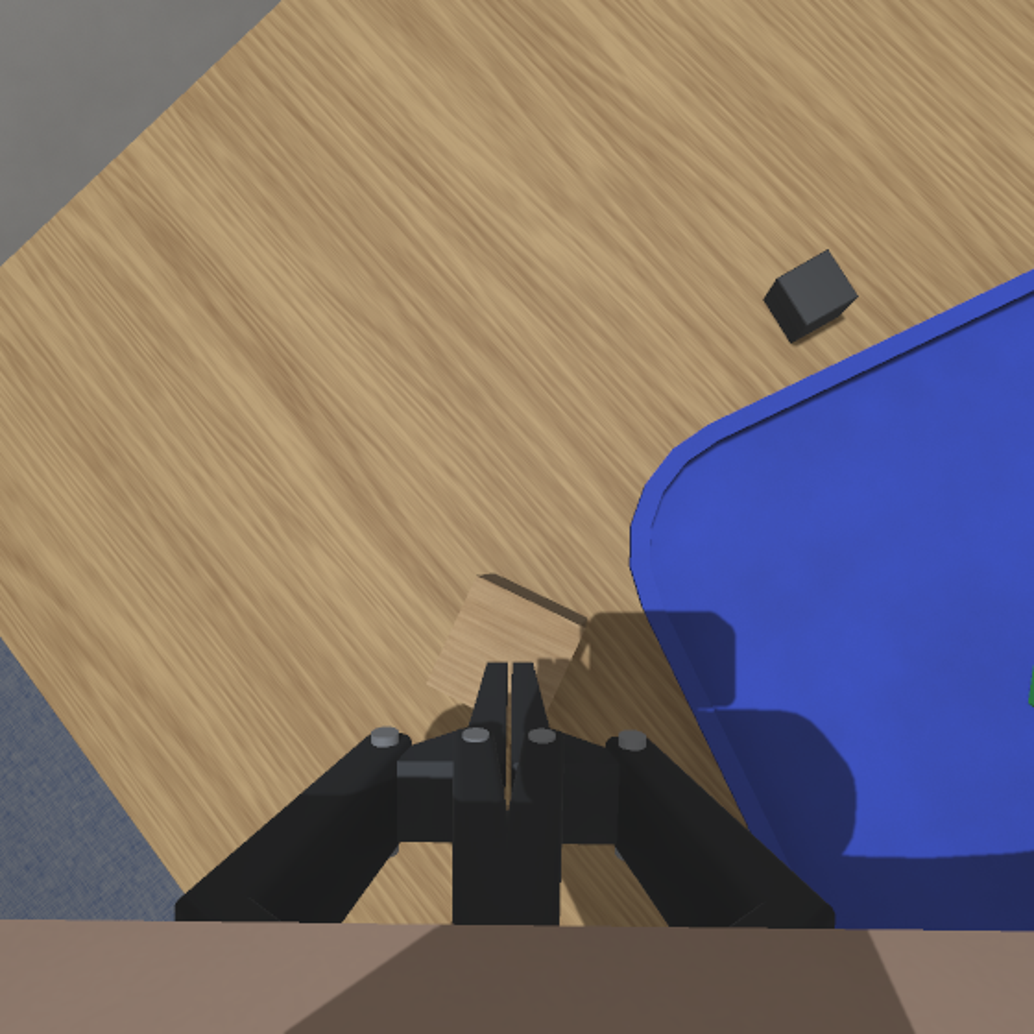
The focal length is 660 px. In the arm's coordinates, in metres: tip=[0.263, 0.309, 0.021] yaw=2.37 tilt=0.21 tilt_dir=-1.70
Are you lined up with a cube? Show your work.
Cube: at (506, 636)
Where the gripper would land: (538, 645)
Gap right in the picture ≈ -0.012 m
Gap up in the picture ≈ 0.002 m
Picture right, in the arm's axes = (cos(yaw), sin(yaw)) = (cos(2.37), sin(2.37)) = (-0.717, 0.697)
Picture up, in the arm's axes = (-sin(yaw), cos(yaw)) = (-0.697, -0.717)
Move = gap right * picture right + gap up * picture up = -0.012 * (-0.717, 0.697) + 0.002 * (-0.697, -0.717) = (0.007, -0.010) m
New position = tip + move = (0.263, 0.309) + (0.007, -0.010) = (0.270, 0.299) m
Distance to move = sqrt(0.007^2 + (-0.010)^2) = 0.012 m
Lined up (within 0.02 m)? 0.012 < 0.02, so yes
